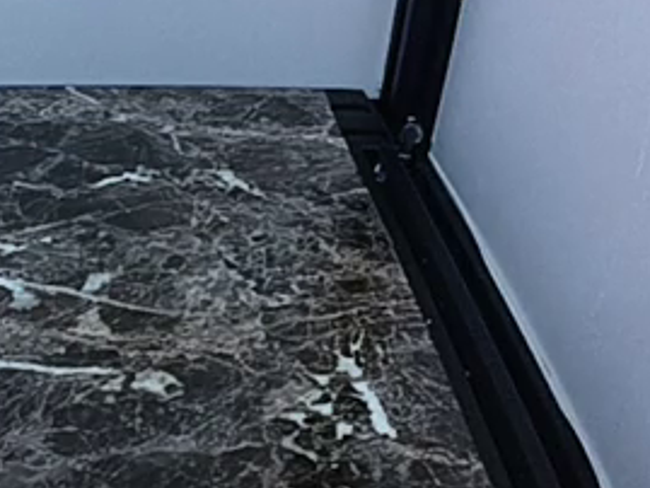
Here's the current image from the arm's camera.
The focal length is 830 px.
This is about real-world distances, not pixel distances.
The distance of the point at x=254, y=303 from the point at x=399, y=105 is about 21.8 cm.
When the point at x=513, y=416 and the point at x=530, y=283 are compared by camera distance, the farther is the point at x=530, y=283.
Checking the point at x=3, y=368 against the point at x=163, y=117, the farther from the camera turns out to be the point at x=163, y=117.
